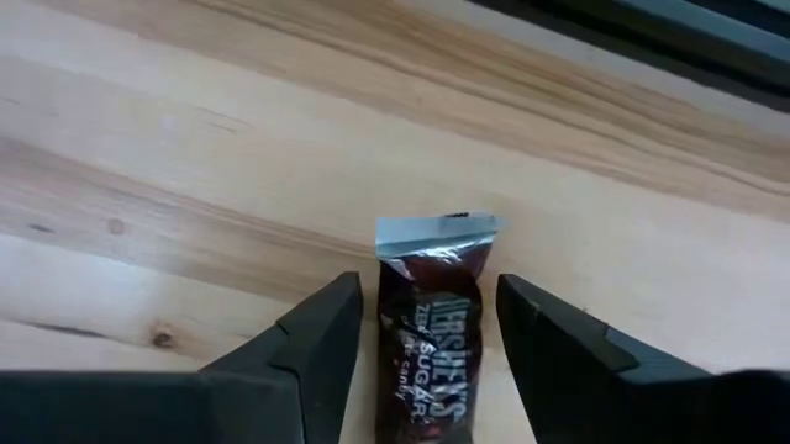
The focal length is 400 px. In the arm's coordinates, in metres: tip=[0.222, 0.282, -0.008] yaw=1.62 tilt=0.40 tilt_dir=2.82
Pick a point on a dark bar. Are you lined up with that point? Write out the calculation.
Dark bar: at (430, 323)
Spot straight below the gripper: (434, 294)
Offset right in the picture ≈ -0.004 m
Offset up in the picture ≈ -0.005 m
Picture right, in the arm's axes = (cos(yaw), sin(yaw)) = (cos(1.62), sin(1.62)) = (-0.049, 0.999)
Picture up, in the arm's axes = (-sin(yaw), cos(yaw)) = (-0.999, -0.049)
Move = offset right · picture right + offset up · picture up = -0.004 · (-0.049, 0.999) + (-0.005) · (-0.999, -0.049) = (0.005, -0.004) m
New position = tip + move = (0.222, 0.282) + (0.005, -0.004) = (0.227, 0.278) m
Length of the move = √(0.005² + (-0.004)²) = 0.006 m
Lined up (within 0.02 m)? 0.006 < 0.02, so yes
